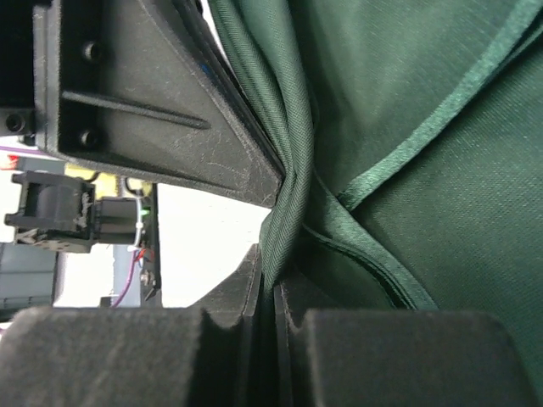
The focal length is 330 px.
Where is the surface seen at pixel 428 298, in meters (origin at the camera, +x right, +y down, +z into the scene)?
(0.046, 0.027, 0.096)

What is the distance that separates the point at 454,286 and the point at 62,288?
2.40 meters

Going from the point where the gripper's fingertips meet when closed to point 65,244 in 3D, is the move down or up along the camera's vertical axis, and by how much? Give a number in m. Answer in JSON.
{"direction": "down", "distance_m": 0.024}

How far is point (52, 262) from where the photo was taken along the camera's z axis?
2044 millimetres

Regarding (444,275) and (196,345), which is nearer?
(196,345)

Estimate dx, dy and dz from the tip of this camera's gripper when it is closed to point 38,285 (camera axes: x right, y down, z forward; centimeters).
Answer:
(-138.9, 44.7, 181.6)

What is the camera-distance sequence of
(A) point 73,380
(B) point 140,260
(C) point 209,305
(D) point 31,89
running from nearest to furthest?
(A) point 73,380 → (C) point 209,305 → (D) point 31,89 → (B) point 140,260

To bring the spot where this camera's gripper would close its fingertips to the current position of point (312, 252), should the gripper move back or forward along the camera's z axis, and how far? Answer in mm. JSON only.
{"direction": "back", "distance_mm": 22}

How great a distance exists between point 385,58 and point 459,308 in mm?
84

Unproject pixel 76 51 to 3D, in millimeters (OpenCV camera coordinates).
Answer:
(-62, -50, 105)

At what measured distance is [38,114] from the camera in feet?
0.36

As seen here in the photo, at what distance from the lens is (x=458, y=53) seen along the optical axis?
0.310ft

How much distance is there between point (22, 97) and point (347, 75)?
4.55 inches

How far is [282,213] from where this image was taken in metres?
0.11

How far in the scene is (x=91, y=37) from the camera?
0.11 meters

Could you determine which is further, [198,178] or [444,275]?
[198,178]

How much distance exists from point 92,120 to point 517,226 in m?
0.14

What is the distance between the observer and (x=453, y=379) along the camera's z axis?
0.03 metres

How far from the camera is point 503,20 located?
0.08m

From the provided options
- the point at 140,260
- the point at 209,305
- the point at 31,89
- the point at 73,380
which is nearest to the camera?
the point at 73,380

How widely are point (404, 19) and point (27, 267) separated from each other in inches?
95.96

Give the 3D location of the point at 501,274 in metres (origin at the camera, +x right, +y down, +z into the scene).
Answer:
(0.057, 0.017, 0.082)

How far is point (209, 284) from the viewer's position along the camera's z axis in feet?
0.79

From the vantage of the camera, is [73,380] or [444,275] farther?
[444,275]

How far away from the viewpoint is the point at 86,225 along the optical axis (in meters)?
0.39

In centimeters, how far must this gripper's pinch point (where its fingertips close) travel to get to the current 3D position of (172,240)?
21.2

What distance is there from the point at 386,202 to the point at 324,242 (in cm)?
2.6
